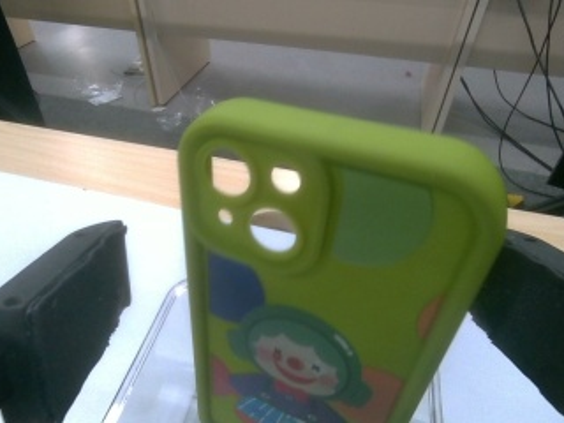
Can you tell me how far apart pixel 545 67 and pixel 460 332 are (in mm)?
1351

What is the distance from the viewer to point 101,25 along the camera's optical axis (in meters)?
1.565

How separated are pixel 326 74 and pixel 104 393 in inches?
81.15

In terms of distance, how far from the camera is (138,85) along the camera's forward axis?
1.857 m

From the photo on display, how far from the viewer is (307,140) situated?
79 mm

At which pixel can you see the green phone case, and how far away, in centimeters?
[328,272], 8.3 centimeters

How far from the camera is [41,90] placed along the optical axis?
178.7 cm

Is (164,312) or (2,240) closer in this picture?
(164,312)

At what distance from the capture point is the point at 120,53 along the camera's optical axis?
2.134 m

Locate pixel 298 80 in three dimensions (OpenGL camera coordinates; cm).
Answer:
(8.4, 68.0, -199.1)

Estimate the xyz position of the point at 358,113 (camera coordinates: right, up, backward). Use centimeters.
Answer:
(34.6, 44.6, -176.6)

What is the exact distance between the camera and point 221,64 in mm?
2093

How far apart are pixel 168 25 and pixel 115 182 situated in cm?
141.1

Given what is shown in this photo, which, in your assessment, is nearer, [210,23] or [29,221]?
[29,221]

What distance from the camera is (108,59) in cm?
207.6

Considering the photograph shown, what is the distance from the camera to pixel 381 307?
3.75 inches

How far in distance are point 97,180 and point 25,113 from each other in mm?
1192

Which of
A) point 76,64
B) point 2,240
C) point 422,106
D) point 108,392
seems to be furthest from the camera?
point 76,64
